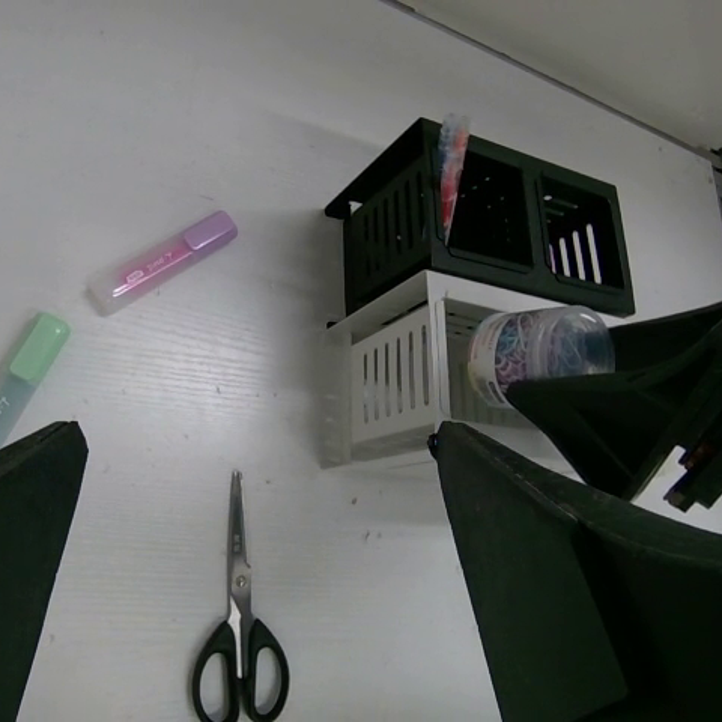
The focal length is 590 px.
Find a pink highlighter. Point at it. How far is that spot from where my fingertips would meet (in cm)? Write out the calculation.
Where the fingertips would meet: at (259, 434), depth: about 14.9 cm
Pink highlighter: at (116, 286), depth: about 38.6 cm
Ahead = object depth - fingertip depth = 38.6 - 14.9 = 23.7 cm
Right of the fingertips: about -10.3 cm
Down from the fingertips: about -7.1 cm
Straight-line distance = sqrt(ahead^2 + right^2 + down^2) = sqrt(23.7^2 + (-10.3)^2 + (-7.1)^2) = 26.8 cm
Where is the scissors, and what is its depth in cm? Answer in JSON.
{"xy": [242, 635], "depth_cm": 37.5}
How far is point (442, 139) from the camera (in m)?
0.369
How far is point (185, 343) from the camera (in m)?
0.409
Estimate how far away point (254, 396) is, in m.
0.422
